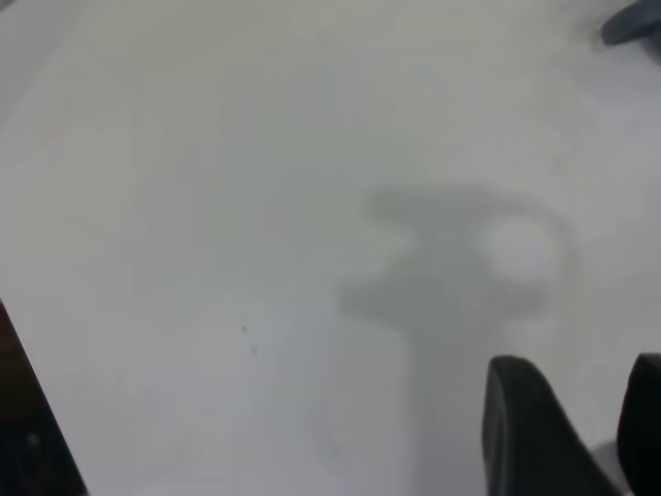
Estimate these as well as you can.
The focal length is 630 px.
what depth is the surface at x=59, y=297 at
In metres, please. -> roughly 0.613 m
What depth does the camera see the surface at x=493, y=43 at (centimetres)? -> roughly 51.0 cm
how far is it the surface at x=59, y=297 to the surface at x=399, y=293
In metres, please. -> roughly 0.328 m
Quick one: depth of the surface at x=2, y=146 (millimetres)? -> roughly 613 mm
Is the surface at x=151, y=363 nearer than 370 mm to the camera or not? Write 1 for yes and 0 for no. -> 0
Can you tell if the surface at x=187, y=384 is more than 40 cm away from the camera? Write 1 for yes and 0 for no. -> 1
